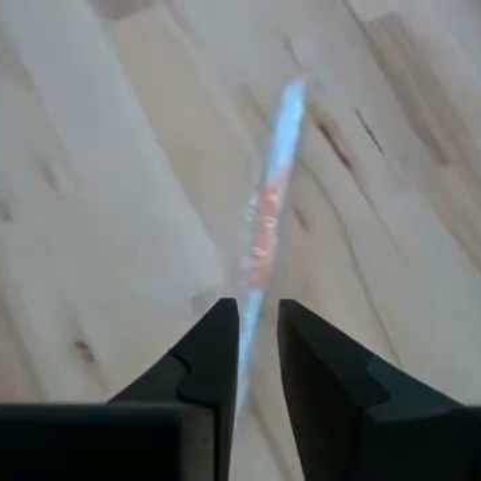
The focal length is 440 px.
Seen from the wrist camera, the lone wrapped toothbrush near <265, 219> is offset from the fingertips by 0.013 m right.
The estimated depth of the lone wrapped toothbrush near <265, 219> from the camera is 0.212 m.
